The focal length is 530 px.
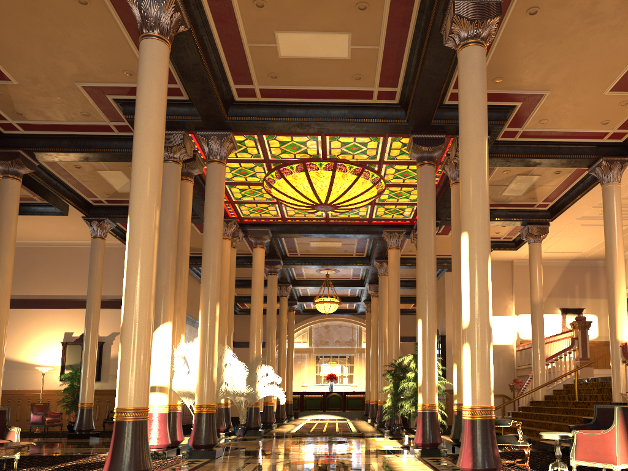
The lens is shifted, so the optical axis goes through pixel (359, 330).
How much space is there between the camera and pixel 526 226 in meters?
15.2

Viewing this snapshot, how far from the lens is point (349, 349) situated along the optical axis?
31401mm

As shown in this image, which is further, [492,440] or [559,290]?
[559,290]

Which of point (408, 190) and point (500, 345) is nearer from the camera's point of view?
point (408, 190)

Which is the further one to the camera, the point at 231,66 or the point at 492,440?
the point at 231,66

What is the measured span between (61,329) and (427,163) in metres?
13.8

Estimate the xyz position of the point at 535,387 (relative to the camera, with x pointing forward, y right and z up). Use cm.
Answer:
(1476, 498, -157)

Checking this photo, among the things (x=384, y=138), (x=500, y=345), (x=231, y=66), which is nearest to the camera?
(x=231, y=66)

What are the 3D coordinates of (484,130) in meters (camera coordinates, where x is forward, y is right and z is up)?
(6.46, 1.52, 2.42)

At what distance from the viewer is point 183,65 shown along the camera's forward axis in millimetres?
7860

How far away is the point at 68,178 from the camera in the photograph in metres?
12.6

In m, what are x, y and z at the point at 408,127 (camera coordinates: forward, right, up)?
(9.68, 0.90, 3.69)

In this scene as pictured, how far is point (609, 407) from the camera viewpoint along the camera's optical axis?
25.1 ft

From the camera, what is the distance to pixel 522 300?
20516mm

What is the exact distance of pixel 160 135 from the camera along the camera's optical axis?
6.38 m

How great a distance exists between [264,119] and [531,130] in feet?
16.8

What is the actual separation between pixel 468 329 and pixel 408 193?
26.8 ft

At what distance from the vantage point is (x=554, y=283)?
67.7ft

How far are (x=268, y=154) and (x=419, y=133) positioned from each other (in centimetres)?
340

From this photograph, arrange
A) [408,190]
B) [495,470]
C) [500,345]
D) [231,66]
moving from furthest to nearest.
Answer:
[500,345] > [408,190] > [231,66] > [495,470]

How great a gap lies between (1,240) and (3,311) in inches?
54.2

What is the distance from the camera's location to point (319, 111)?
949 centimetres

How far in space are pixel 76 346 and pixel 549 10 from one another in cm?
1635
